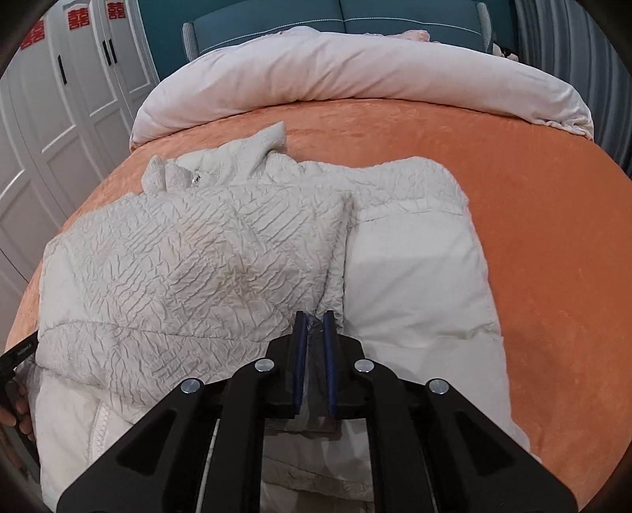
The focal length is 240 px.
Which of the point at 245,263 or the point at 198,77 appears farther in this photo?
the point at 198,77

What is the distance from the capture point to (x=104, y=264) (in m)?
0.14

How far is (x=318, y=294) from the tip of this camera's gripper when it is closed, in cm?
1.7

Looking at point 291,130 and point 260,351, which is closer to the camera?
point 260,351

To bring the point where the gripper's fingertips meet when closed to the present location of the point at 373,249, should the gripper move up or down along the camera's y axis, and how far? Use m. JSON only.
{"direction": "up", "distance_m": 0.042}

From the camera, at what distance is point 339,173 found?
0.20 m

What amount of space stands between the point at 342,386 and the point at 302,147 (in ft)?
1.06

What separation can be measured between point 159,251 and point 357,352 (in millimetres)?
138

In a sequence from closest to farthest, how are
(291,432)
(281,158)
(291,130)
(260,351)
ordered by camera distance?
(291,432), (260,351), (281,158), (291,130)

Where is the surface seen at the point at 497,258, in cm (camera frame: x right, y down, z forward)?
(14.5, 0.0, 15.4)

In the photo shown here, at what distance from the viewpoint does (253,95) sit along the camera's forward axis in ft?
1.71

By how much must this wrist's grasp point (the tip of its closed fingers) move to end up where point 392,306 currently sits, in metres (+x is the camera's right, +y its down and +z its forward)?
(0.039, -0.011, -0.008)

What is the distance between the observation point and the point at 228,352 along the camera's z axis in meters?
0.12

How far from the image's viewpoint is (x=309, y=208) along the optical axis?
0.510 feet

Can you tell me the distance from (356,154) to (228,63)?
1.684 ft

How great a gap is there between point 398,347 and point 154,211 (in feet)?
0.66

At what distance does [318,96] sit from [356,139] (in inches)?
11.85

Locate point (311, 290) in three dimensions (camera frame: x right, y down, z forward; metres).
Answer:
(-0.002, 0.018, 0.132)

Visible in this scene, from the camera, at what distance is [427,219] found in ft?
0.47

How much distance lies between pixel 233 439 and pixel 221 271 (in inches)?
4.03

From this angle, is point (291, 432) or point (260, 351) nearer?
point (291, 432)

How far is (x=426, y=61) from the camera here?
0.38 m

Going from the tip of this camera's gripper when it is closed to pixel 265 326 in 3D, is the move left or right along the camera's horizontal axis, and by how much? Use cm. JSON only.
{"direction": "left", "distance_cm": 2.7}

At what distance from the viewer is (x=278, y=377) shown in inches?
2.89

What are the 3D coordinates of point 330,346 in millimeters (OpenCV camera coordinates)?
(6, 34, 89)

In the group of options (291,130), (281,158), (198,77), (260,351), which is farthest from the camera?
(198,77)

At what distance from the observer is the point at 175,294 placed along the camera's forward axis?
126mm
